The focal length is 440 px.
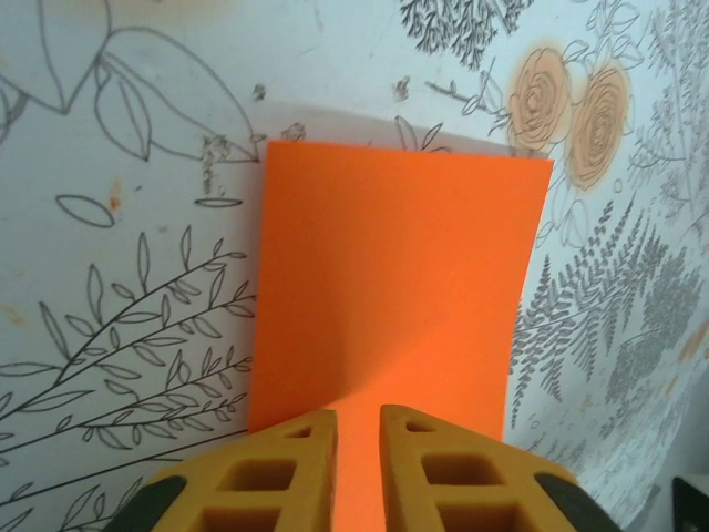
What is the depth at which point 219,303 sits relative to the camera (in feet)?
0.254

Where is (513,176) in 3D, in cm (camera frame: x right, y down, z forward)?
(4.4, -2.4, 11.8)

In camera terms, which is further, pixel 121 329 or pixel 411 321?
pixel 411 321

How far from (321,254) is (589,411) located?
0.233 meters

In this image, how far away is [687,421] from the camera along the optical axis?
0.534 metres

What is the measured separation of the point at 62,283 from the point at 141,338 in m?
0.015

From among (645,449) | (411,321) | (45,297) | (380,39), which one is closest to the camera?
(45,297)

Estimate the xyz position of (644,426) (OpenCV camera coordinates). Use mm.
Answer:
(249, 135, 365)

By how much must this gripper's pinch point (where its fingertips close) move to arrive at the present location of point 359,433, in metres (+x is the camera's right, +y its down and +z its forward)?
(0.001, 0.007, 0.015)

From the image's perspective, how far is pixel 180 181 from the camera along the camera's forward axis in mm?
66

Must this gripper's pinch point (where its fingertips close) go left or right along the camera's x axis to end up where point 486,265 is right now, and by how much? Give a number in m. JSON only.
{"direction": "right", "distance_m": 0.037}

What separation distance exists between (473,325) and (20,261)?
10.8cm

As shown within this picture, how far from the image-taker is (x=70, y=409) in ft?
0.220

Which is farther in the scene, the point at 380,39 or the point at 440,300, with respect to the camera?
the point at 440,300

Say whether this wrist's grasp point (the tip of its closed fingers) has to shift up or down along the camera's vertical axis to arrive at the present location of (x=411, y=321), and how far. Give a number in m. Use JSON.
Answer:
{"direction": "up", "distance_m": 0.021}

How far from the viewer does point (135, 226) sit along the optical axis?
0.211 ft

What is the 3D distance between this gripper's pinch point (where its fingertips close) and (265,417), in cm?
2.0

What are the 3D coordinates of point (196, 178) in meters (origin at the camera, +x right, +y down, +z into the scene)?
(-0.024, -0.014, 0.068)

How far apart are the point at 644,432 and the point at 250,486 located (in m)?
0.420

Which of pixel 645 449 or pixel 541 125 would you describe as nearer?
pixel 541 125

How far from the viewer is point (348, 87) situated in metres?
0.079

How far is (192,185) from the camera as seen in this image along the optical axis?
6.8cm

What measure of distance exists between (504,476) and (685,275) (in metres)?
0.299

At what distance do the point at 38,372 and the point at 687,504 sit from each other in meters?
0.233

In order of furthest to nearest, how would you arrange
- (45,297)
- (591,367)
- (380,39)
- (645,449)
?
(645,449), (591,367), (380,39), (45,297)

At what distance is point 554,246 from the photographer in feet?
0.498

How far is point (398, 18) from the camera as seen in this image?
0.267 feet
